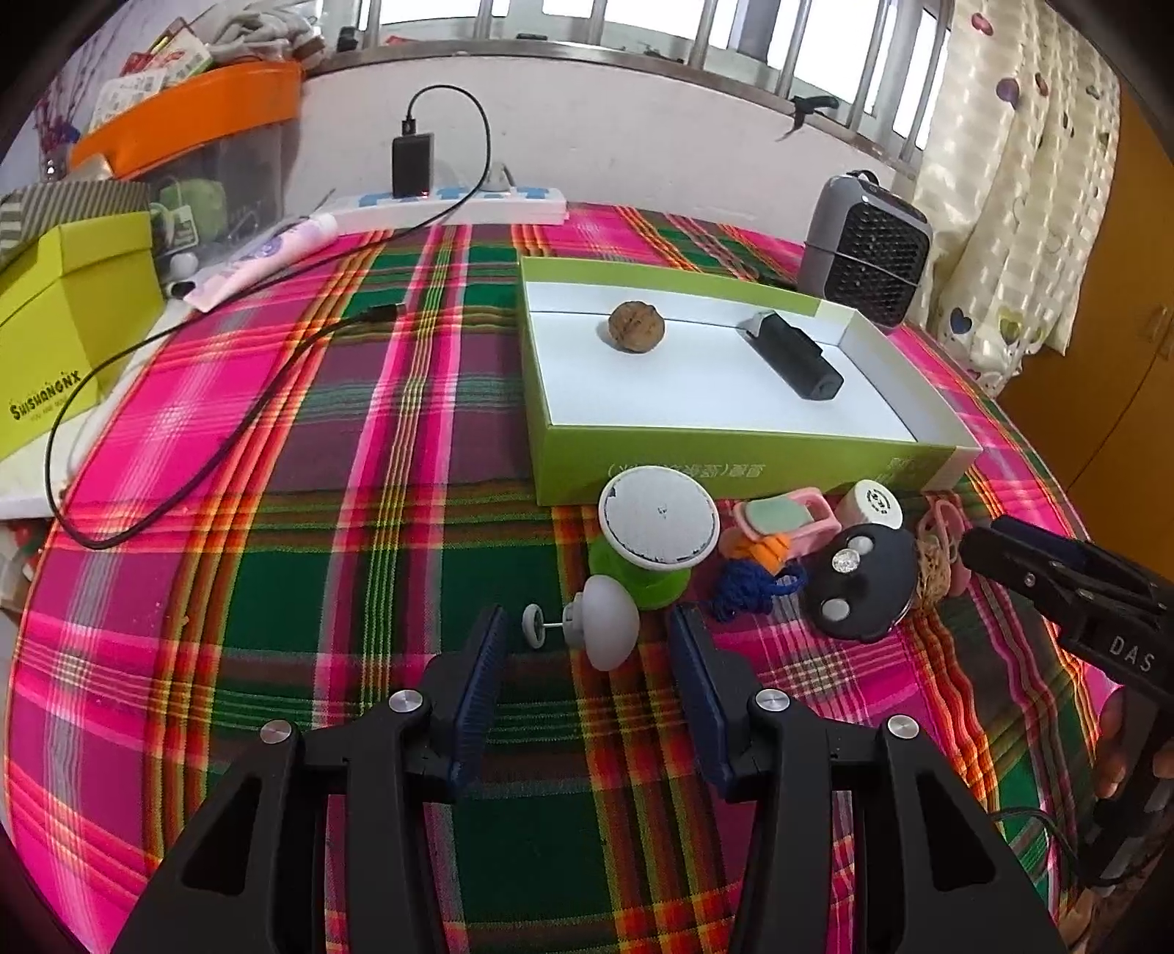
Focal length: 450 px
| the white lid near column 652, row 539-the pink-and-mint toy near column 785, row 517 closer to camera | white lid |
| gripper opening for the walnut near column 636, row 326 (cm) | 3.0 |
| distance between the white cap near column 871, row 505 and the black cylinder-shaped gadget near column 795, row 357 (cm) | 10.8 |
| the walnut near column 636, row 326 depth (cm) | 21.1 |
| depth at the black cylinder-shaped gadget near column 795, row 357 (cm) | 22.5 |
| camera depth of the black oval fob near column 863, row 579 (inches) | 5.0 |
